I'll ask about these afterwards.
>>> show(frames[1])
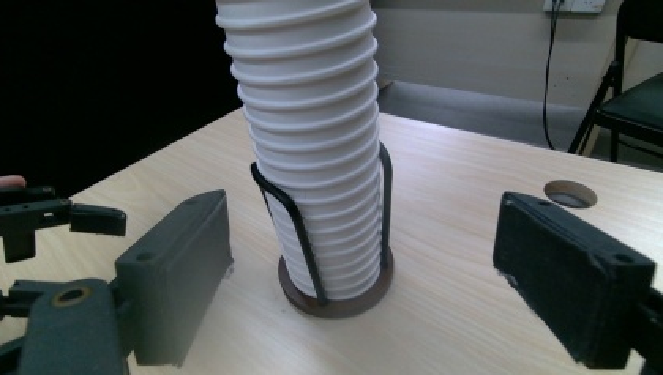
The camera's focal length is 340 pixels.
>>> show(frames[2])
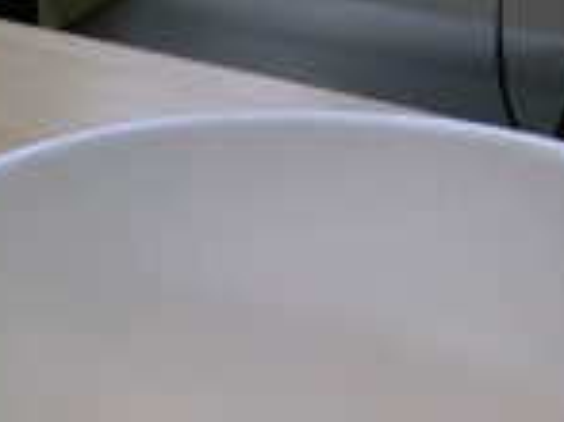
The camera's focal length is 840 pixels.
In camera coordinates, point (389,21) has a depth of 176 centimetres.
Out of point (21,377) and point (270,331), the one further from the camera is point (270,331).
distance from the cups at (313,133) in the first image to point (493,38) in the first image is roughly 153 centimetres
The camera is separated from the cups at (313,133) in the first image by 19 centimetres.
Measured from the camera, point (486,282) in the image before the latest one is 30 centimetres away.
